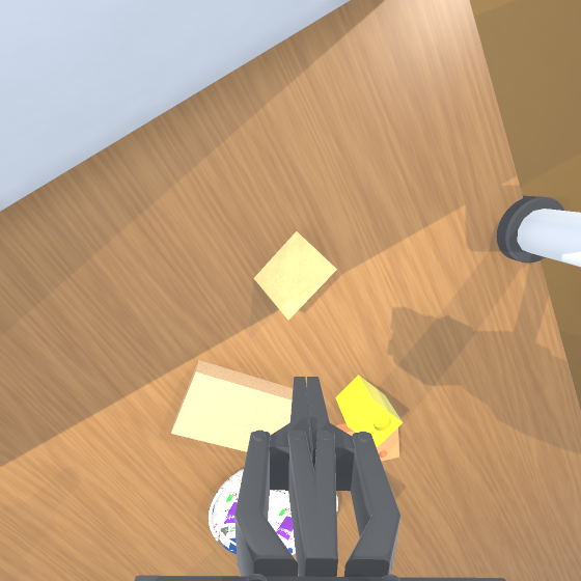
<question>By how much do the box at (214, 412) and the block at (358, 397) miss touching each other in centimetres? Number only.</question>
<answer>6</answer>
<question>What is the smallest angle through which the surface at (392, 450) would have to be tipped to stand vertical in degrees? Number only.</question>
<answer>89</answer>
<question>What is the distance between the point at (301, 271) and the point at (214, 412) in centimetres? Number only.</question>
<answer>23</answer>
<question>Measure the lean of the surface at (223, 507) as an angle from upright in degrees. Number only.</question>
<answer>60</answer>
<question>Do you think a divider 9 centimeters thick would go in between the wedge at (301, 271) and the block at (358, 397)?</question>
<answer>yes</answer>
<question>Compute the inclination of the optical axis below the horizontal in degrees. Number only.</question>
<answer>70</answer>
